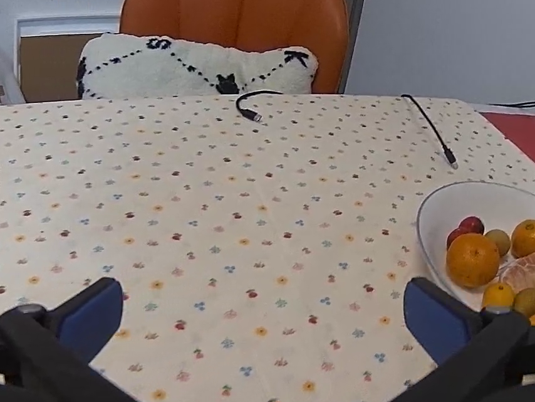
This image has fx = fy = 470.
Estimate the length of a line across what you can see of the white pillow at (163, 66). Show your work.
True span ≈ 47.9 cm
Opposite edges: (78, 66), (317, 66)
Apparent span = 317 − 78 = 239 px
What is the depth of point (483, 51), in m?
1.242
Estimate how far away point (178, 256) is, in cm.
34.2
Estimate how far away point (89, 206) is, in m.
0.376
